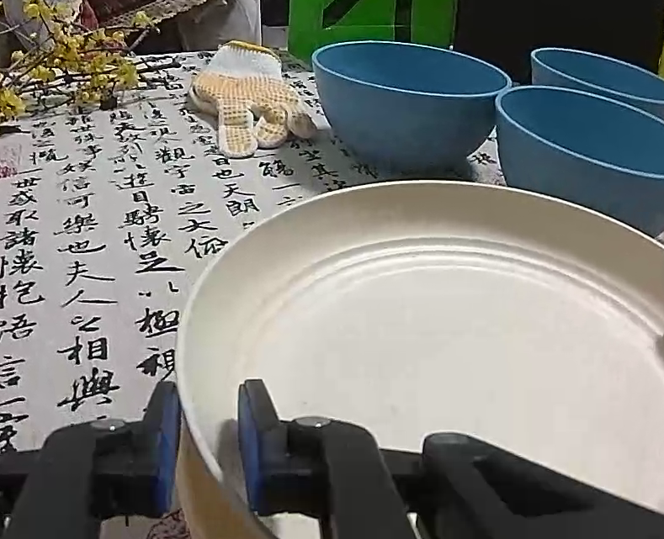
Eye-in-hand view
- Give me the direct distance from the knit glove at (247, 97) to the cream plate at (470, 346). I need it in inches.
- Approx. 14.4 in
- Checking: how far is the cream plate at (470, 346) from my camera right now (inches)?
- Approx. 8.8 in
- the depth at the spot at (437, 482) (inches)?
- Approx. 3.5 in
- Which one is farther, camera-wise: the knit glove at (247, 97) or the spot at (567, 40)?
- The spot at (567, 40)
- the depth at the spot at (420, 373) (inches)?
- Approx. 8.3 in
- camera to the spot at (87, 460) distance pls
I need it in inches.
- Approx. 3.3 in
